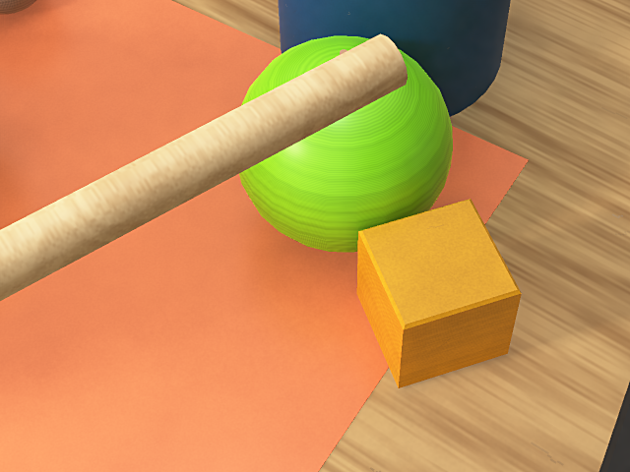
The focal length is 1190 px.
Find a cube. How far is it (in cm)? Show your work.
Position in the image: (436, 292)
Endpoints: (414, 215), (462, 367)
Size in the image = √((462 - 414)² + (367 - 215)²) = 159 px
Actual size ≈ 5.3 cm
Distance = focal length · actual size / size in the image = 1190 · 5.3 / 159 = 39.7 cm
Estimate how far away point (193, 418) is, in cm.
38.7
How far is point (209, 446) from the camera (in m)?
0.38
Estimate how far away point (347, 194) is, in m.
0.38
